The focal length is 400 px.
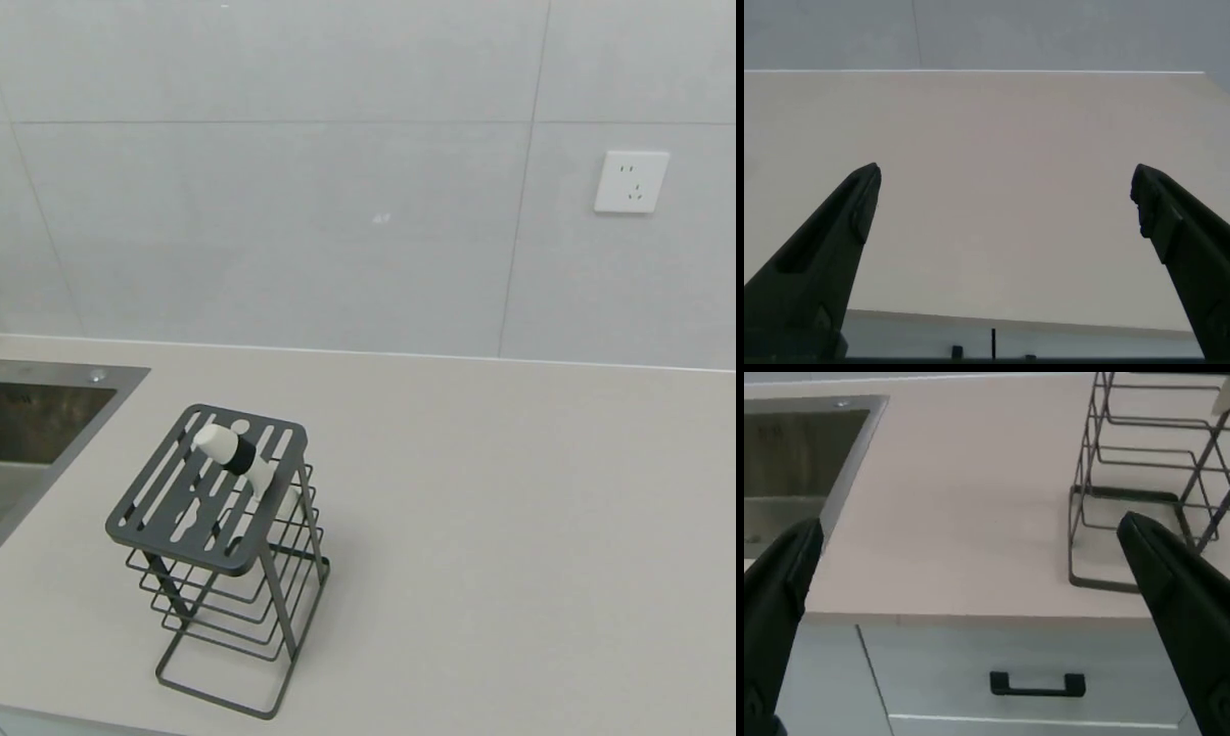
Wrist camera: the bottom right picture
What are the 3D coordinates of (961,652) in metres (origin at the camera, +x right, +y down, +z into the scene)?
(-0.025, 0.094, 0.376)

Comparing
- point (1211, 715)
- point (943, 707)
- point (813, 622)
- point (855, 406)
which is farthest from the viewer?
point (855, 406)

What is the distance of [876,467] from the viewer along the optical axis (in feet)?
1.59

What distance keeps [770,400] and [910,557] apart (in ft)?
1.65

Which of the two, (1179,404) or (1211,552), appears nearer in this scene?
(1211,552)

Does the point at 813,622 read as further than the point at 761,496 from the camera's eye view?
No

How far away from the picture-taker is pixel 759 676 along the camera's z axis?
0.258 feet

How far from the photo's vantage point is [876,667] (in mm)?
390

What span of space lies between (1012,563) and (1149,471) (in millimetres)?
240

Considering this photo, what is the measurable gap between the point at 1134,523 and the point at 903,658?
303mm

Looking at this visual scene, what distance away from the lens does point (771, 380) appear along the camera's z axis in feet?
2.33

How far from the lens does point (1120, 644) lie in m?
0.38

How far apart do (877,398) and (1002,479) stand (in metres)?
0.33

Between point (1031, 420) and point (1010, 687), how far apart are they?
1.268 ft

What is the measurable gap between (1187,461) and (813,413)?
1.825 feet

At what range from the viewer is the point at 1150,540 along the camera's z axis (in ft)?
0.39

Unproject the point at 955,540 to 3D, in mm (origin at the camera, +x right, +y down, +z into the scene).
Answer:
(-32, -14, 388)

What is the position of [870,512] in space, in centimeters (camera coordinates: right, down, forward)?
(-12.8, -4.5, 41.7)

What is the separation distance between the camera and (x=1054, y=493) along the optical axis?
0.46 metres

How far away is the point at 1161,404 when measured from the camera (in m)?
0.66

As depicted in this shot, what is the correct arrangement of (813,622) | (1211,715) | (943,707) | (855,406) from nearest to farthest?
(1211,715) < (813,622) < (943,707) < (855,406)

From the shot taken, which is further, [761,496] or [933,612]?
[761,496]

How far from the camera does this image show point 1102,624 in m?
0.33
